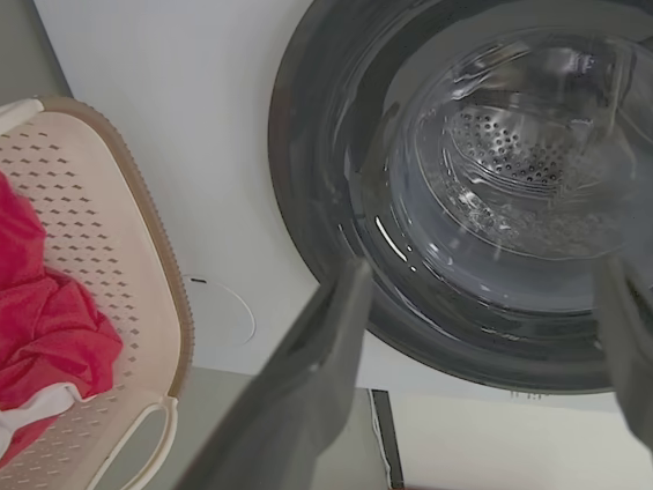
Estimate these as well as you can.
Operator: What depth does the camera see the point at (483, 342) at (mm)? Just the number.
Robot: 631
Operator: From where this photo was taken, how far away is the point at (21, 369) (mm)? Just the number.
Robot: 535
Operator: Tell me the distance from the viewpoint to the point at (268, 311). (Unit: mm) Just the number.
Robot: 741
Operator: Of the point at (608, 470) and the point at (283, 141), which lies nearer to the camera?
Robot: point at (283, 141)
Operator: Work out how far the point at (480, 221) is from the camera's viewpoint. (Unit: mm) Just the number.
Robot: 601
